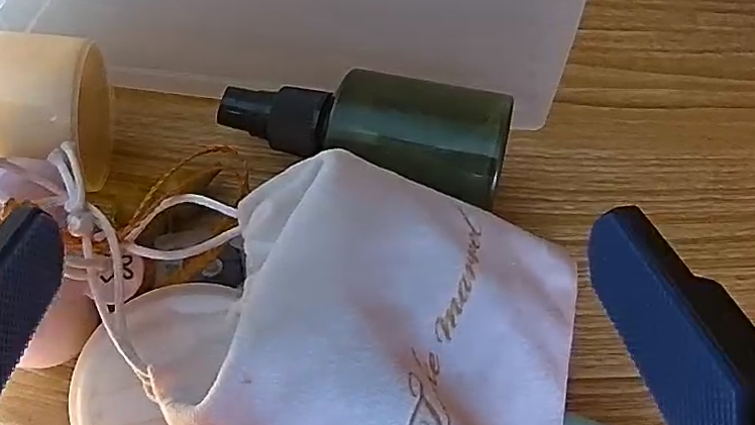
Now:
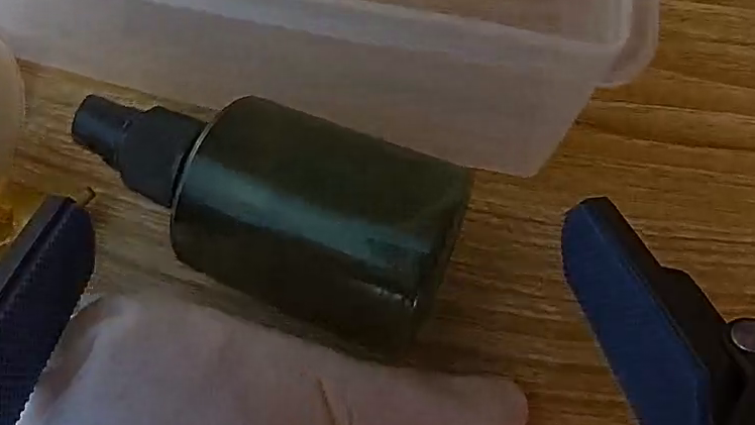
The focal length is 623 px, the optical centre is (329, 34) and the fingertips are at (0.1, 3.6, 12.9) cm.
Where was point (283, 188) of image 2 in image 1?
[398, 116]
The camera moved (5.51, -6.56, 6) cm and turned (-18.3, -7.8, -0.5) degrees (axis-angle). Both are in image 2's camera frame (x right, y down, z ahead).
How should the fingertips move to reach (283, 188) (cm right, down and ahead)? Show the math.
Same point in image 1: (398, 116)
Lens distortion: small
With the camera's turn undone = (398, 116) rotated by (18.3, 7.8, 0.5) degrees = (488, -85)
Disparity in y = -85 - 188 = -273 px
Pixels from centre = -85 - 34 = -119 px
Depth = (focal length * move down - pixels from centre * move ahead) / disparity = (623 * (-6.56) - (-119) * 6) / (-273) = (-4086.88 - (-714)) / (-273) = -3372.88 / (-273) = 12.4 cm
Right of the camera = (x - centre x) * depth / focal length = (283 - 329) * 12.4 / 623 = -0.9 cm
Down from the camera = (y - centre y) * depth / focal length = (188 - 34) * 12.4 / 623 = 3.1 cm
Offset = (right, down, depth) - fingertips = (-0.9, 3.1, 12.4) - (0.1, 3.6, 12.9) = (-1.0, -0.5, -0.5) cm
Between the fingers? yes
